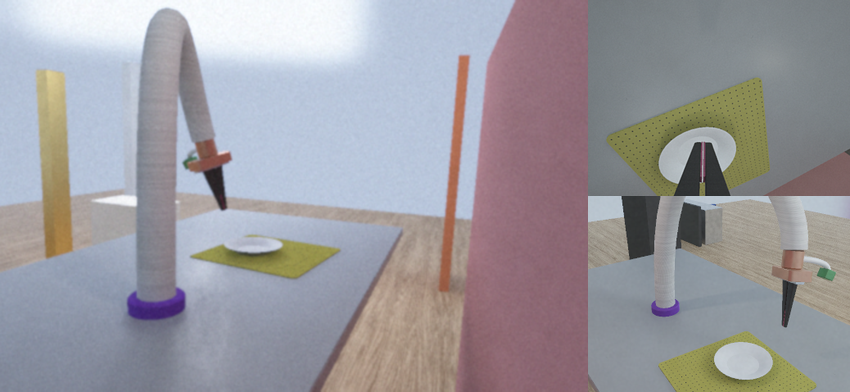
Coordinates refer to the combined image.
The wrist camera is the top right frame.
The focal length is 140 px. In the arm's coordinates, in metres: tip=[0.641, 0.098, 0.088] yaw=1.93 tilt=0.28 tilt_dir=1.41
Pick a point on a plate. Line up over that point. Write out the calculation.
Plate: pixel (684, 146)
Where the gripper would land: (689, 102)
Offset right in the picture ≈ -0.014 m
Offset up in the picture ≈ -0.086 m
Picture right, in the arm's axes = (cos(yaw), sin(yaw)) = (cos(1.93), sin(1.93)) = (-0.352, 0.936)
Picture up, in the arm's axes = (-sin(yaw), cos(yaw)) = (-0.936, -0.352)
Move = offset right × picture right + offset up × picture up = -0.014 × (-0.352, 0.936) + (-0.086) × (-0.936, -0.352) = (0.085, 0.017) m
Goal = tip + move = (0.641, 0.098) + (0.085, 0.017) = (0.726, 0.115) m
Length of the move = √(0.085² + 0.017²) = 0.087 m
Lined up to begin with (within 0.02 m)? 0.087 ≥ 0.02, so no
